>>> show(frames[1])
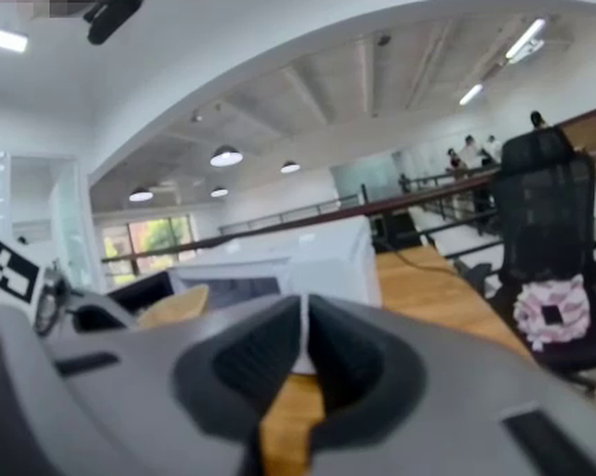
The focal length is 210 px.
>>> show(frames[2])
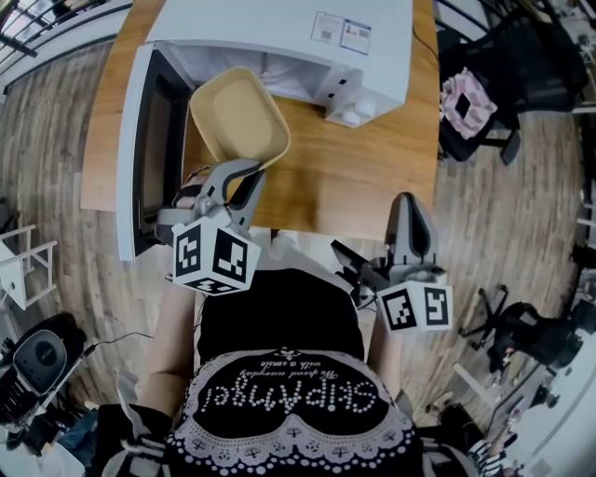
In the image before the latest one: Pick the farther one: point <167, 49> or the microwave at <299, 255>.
point <167, 49>
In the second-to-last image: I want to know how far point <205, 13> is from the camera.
around 1.08m
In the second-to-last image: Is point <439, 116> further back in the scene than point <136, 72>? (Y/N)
Y
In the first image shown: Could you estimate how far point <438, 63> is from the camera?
around 2.81m
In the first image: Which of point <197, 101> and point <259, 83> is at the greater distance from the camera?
point <259, 83>
